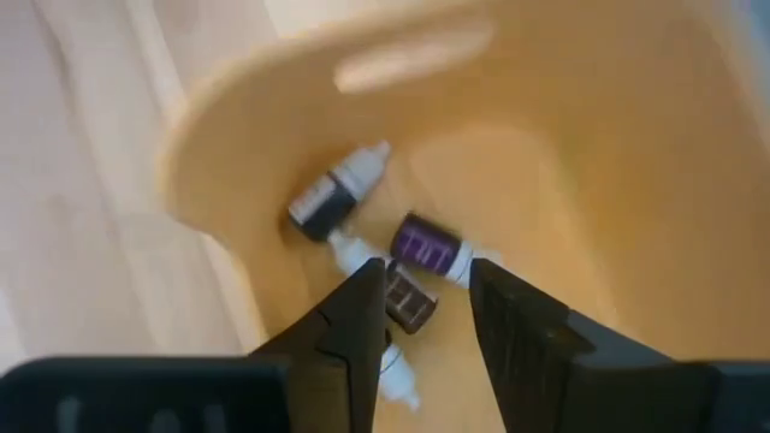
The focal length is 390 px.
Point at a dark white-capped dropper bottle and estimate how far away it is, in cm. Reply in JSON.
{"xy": [321, 208], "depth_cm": 15.0}
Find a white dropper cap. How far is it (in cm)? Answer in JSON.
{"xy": [359, 170], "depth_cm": 15.2}
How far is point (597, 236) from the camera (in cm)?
16.0
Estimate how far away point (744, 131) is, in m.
0.098
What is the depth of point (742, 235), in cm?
10.6
